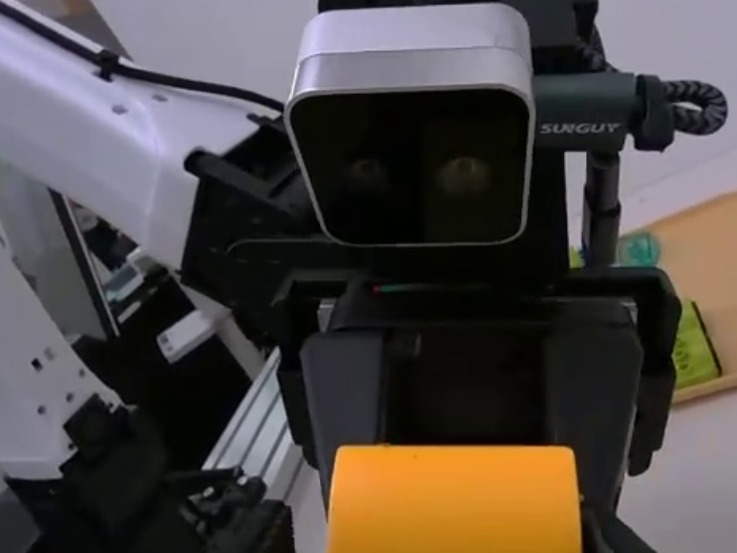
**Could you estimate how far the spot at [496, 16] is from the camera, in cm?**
10.7 cm.

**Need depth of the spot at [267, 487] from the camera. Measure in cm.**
56.5 cm.

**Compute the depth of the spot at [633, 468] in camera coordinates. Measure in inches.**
6.5 in.

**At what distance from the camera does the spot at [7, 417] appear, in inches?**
14.9 in.

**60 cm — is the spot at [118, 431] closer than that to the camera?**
Yes.

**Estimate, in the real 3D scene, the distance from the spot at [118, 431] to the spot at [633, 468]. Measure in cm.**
35.8 cm.

